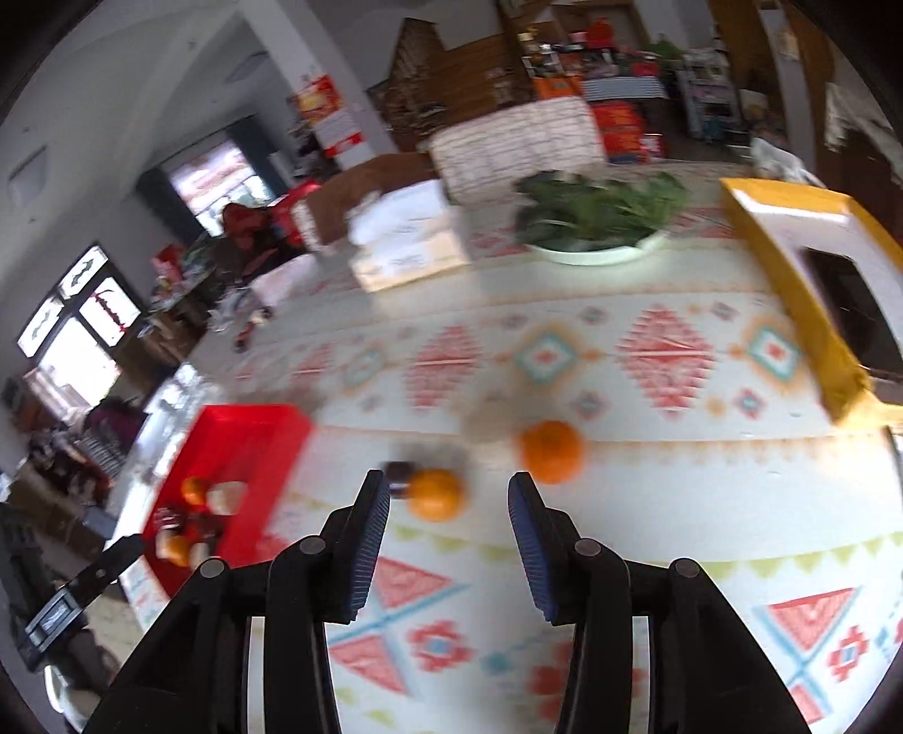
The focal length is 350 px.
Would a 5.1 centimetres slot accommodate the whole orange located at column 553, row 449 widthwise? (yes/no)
yes
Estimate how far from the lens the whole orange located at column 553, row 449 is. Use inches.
Close to 6.9 inches.
